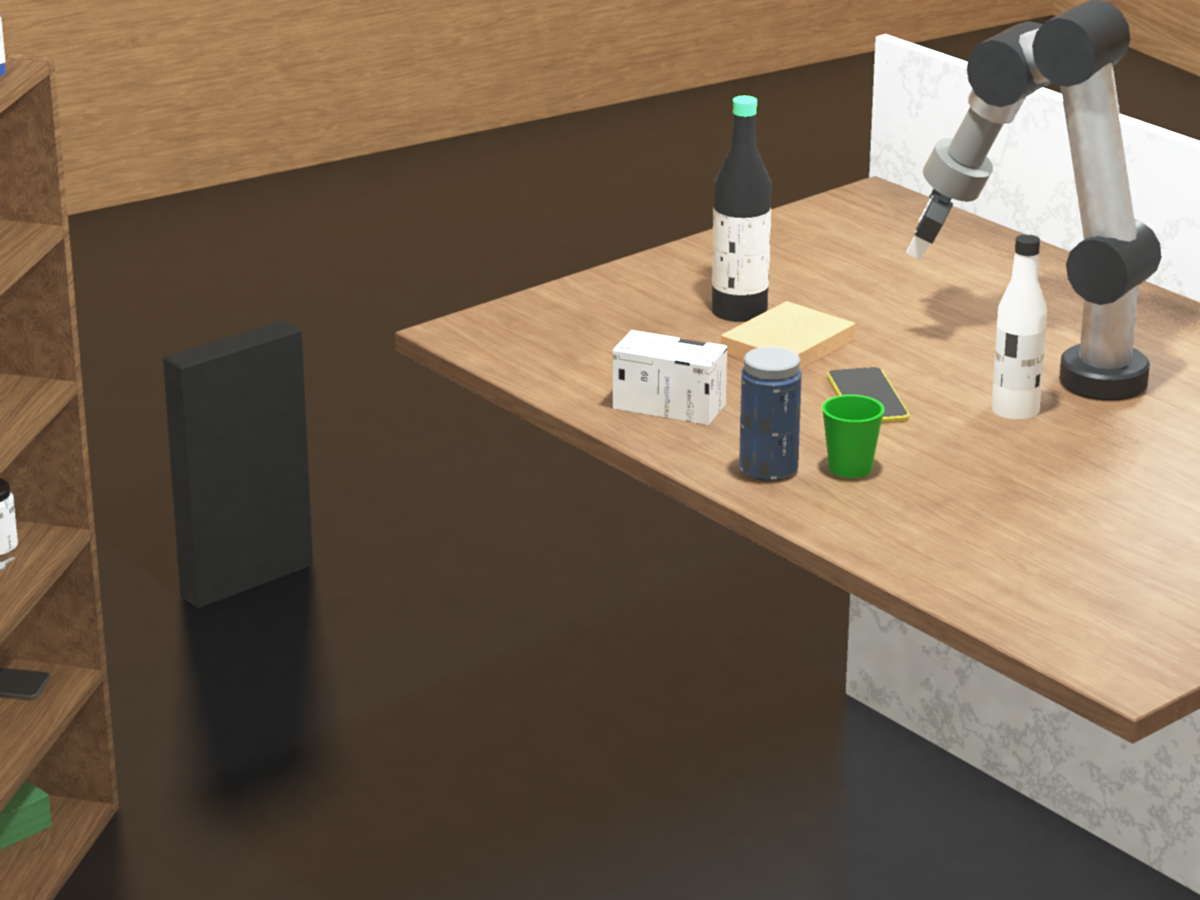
- Kindly provide the distance between the bottle @ (x=741, y=224) and the surface at (x=750, y=139). (Unit: metres) Reply in plain English.
- Around 0.11m, point to point.
- The surface at (x=612, y=686) from the cup @ (x=851, y=433), distance in metres? Reply in plain English.
- Looks like 1.46m.
- the cup @ (x=851, y=433) further than 6.3m from cam
- No
- From the phone @ (x=870, y=388), how far is the box @ (x=791, y=333) in metres? Reply in plain English.
- My estimate is 0.16m.
- Of the surface at (x=453, y=486) and the phone @ (x=870, y=388), is the latter farther from the camera?
- No
- The surface at (x=1160, y=570) and the surface at (x=1048, y=73): distance in metres? Reply in plain English.
- The distance is about 0.66m.
- At what distance from the camera does the surface at (x=750, y=139) appear in metres? Reply in plain English.
- About 3.79m.
